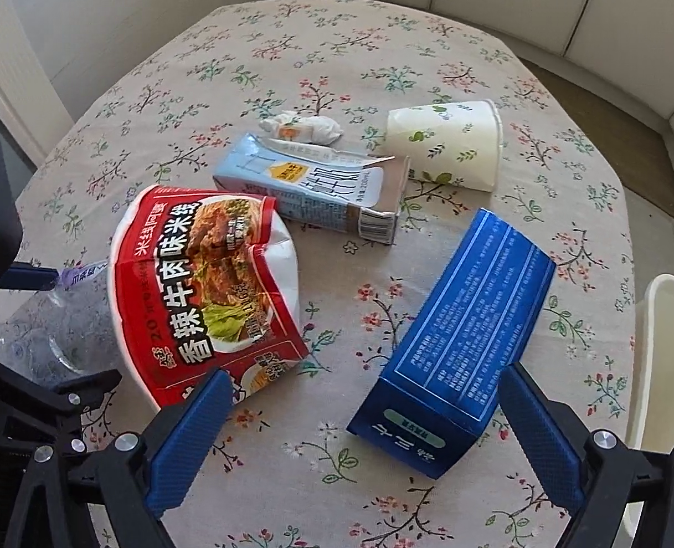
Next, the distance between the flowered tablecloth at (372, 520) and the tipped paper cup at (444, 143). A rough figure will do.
Approximately 23 cm
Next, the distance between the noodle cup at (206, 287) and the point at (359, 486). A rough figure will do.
Approximately 13 cm
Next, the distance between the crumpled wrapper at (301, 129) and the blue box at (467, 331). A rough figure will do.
Approximately 18 cm
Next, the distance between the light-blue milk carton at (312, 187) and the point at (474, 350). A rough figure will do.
Approximately 13 cm
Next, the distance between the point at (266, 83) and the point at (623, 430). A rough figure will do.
Approximately 42 cm
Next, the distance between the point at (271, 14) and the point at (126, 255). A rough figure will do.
Approximately 40 cm
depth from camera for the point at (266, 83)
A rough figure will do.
Approximately 29 cm
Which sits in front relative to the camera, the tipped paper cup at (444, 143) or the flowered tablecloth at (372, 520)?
The flowered tablecloth
